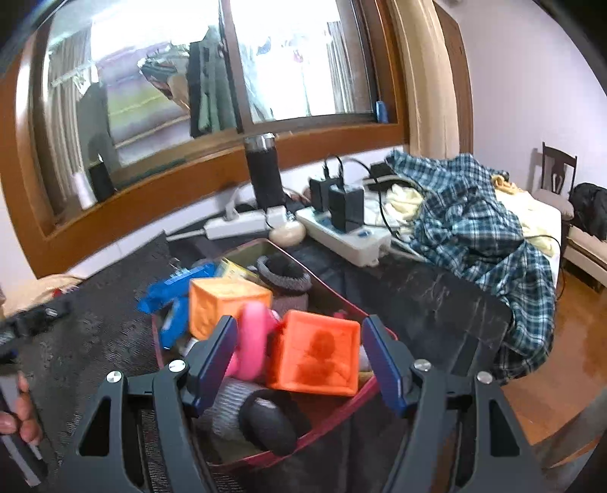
The black cylinder @ (262,156) less wide than 3 centimeters? Return a boolean.
false
How far away from the viewer does the plaid shirt sit in centimetres?
about 31.6 centimeters
